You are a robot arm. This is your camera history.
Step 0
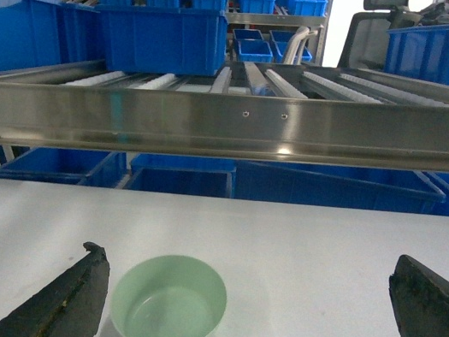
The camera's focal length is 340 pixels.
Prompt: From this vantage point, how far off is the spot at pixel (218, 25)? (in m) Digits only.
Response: 0.95

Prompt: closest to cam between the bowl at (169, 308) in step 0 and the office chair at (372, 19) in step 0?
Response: bowl

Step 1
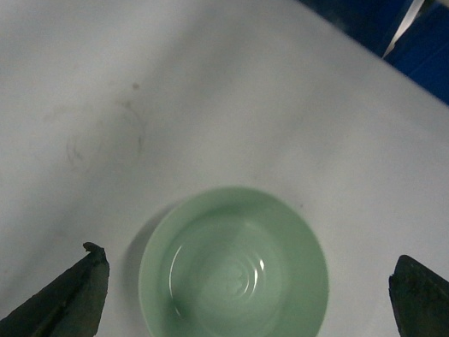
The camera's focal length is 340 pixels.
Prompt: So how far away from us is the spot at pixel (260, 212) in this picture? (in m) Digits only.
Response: 0.25

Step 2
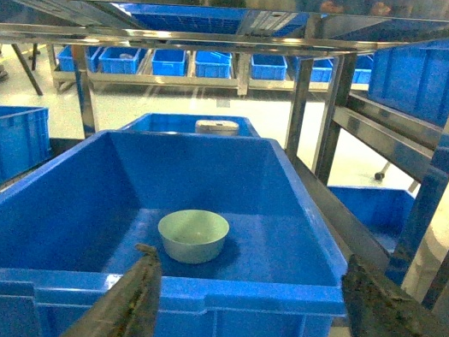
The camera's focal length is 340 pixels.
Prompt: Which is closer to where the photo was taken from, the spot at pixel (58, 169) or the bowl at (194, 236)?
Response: spot at pixel (58, 169)

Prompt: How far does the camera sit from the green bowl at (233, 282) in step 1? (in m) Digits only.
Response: 0.25

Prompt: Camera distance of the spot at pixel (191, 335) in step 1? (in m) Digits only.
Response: 0.22

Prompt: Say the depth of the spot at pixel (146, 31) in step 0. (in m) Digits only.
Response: 0.95

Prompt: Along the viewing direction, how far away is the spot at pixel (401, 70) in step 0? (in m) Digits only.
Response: 1.24

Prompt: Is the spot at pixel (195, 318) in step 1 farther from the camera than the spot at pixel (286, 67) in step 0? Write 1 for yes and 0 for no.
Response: 0

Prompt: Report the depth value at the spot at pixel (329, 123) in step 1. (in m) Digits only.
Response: 0.31

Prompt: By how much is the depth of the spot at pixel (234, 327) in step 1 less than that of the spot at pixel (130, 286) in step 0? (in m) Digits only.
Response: 0.13

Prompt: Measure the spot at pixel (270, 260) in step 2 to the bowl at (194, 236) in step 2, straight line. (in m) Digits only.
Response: 0.14

